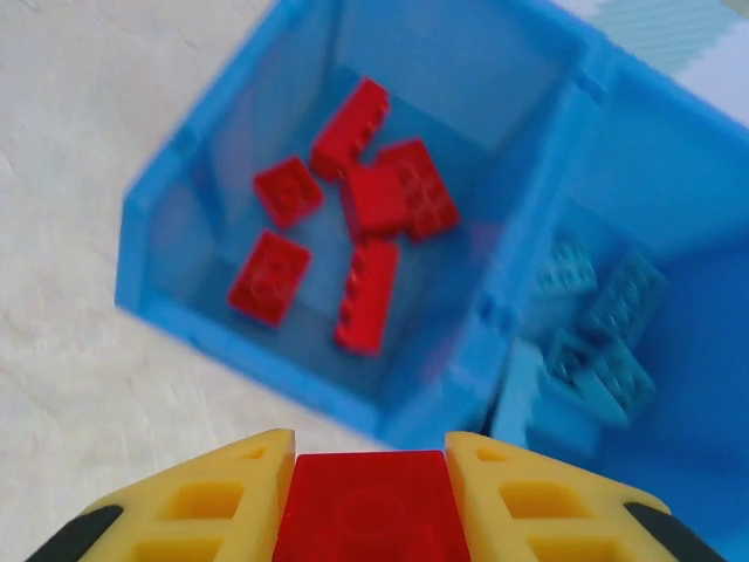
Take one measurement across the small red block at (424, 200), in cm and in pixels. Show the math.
True size ≈ 6.4 cm
Edge pixels: (400, 144), (438, 233)
Apparent size = √((438 - 400)² + (233 - 144)²) = 97 px
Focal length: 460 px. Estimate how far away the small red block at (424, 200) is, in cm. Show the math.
Depth = focal length × true size / apparent size = 460 × 6.4 / 97 = 30.4 cm
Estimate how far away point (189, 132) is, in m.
0.182
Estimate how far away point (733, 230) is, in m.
0.290
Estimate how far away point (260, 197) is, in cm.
27.9
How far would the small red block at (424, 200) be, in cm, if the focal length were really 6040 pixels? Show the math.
Depth = focal length × true size / apparent size = 6040 × 6.4 / 97 = 398.5 cm
